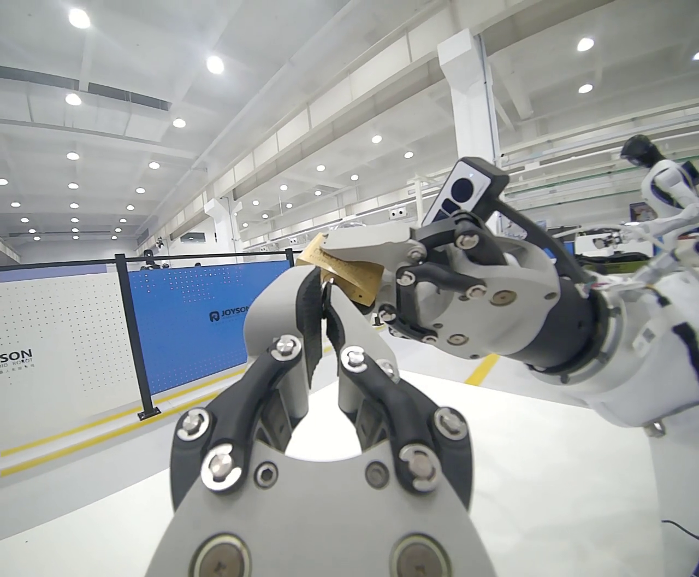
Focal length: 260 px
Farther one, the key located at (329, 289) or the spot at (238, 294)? spot at (238, 294)
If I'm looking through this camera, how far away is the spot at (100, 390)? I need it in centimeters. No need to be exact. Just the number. 165
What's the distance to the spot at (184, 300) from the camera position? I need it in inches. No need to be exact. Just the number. 80
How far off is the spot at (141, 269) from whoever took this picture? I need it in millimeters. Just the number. 1838
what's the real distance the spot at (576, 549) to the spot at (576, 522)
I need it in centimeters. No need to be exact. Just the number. 4
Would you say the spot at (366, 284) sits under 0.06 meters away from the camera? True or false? False.
